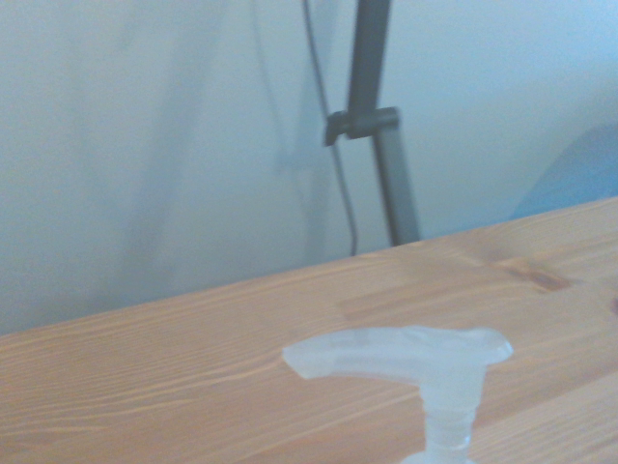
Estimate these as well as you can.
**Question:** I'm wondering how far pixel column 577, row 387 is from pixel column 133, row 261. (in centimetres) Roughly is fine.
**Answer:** Roughly 60 cm in a straight line.

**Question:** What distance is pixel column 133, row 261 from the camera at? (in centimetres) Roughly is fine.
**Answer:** It's about 81 cm away.

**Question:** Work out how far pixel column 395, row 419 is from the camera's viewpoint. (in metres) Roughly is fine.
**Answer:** The camera is 0.36 m from pixel column 395, row 419.

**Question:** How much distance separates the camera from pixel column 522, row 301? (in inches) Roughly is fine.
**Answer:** It's about 19 in away.

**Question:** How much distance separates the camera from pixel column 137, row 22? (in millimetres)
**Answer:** Looks like 607 mm.

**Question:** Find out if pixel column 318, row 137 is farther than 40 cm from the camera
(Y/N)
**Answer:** Y

